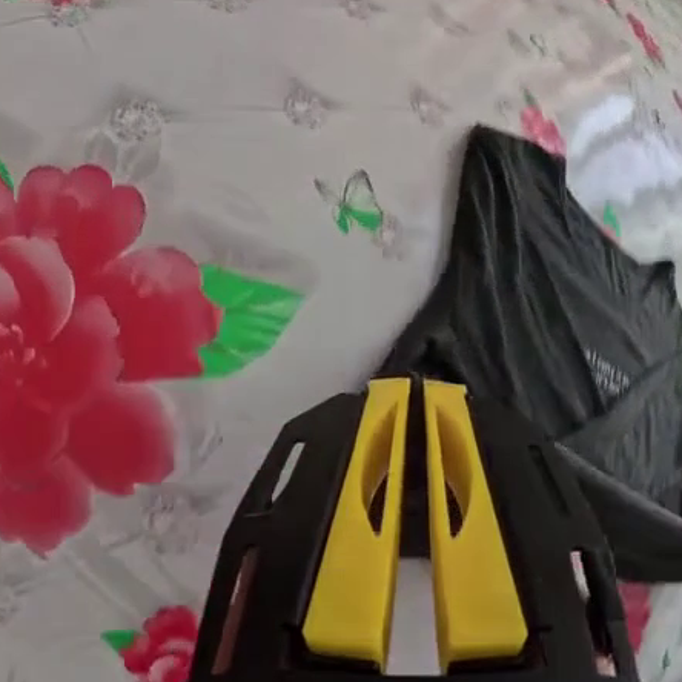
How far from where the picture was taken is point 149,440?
0.220 m

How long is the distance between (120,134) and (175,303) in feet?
0.370

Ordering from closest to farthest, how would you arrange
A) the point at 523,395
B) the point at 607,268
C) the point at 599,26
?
the point at 523,395 < the point at 607,268 < the point at 599,26

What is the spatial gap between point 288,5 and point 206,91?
12.2 centimetres

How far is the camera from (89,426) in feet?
0.683

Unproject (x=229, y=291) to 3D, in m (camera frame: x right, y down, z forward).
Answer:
(-0.066, -0.030, 0.252)

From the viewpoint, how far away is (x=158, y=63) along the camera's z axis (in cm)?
25.0

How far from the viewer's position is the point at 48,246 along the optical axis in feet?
0.691

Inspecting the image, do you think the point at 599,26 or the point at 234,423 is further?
the point at 599,26

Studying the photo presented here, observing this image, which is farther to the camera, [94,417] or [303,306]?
[303,306]

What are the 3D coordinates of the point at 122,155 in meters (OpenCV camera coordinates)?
(-0.134, -0.111, 0.234)

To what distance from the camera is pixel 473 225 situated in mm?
322

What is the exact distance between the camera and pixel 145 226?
9.27 inches

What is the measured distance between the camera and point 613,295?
42.6 cm

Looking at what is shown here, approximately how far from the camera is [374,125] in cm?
31.8

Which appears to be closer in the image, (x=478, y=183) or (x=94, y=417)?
(x=94, y=417)

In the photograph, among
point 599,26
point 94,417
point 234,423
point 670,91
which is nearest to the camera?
point 94,417

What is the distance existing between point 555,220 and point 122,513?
44.3 cm

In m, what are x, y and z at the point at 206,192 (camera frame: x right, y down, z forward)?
(-0.084, -0.090, 0.254)

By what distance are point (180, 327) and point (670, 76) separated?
1201 millimetres

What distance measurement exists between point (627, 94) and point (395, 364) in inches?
27.78

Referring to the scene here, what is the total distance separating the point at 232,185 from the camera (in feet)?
0.860

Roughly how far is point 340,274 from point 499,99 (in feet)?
0.949
